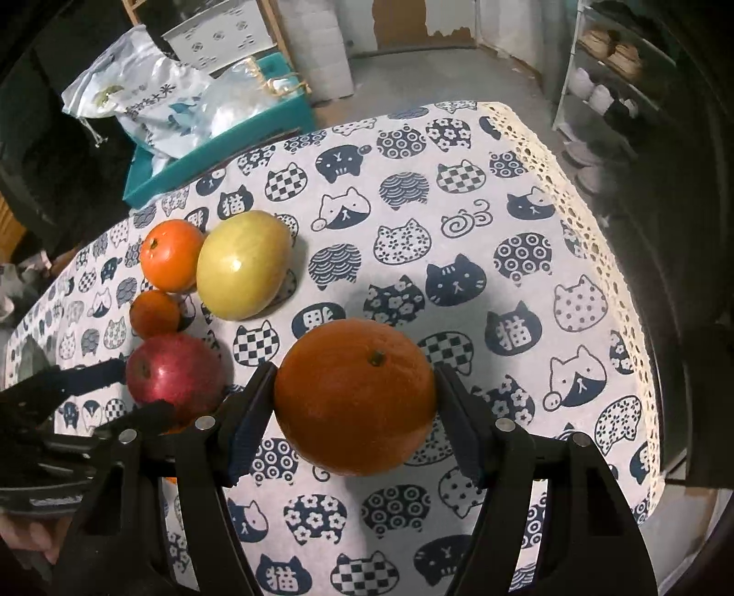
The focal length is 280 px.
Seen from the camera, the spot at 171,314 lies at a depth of 20.1 centimetres.
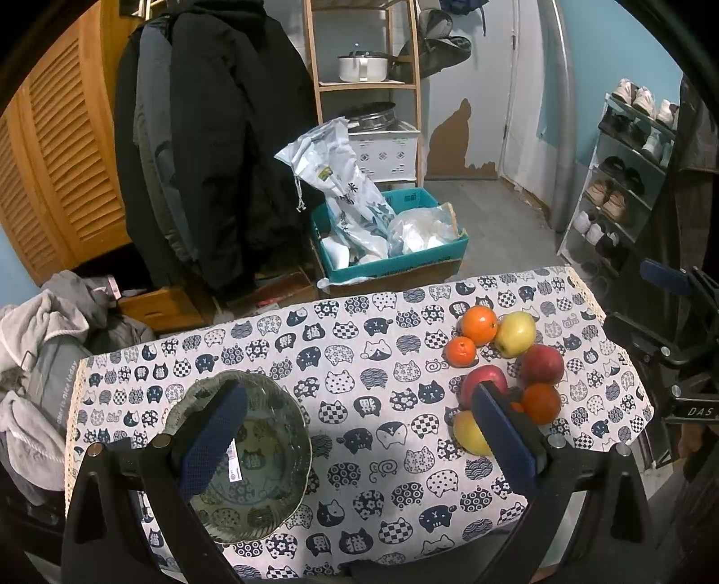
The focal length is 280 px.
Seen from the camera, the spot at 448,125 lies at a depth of 136.9 centimetres.
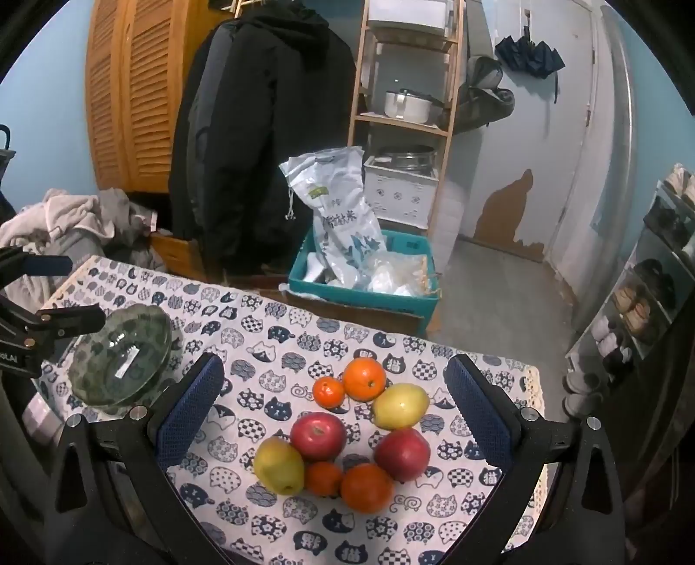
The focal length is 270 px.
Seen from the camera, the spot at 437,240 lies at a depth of 115.6 centimetres.
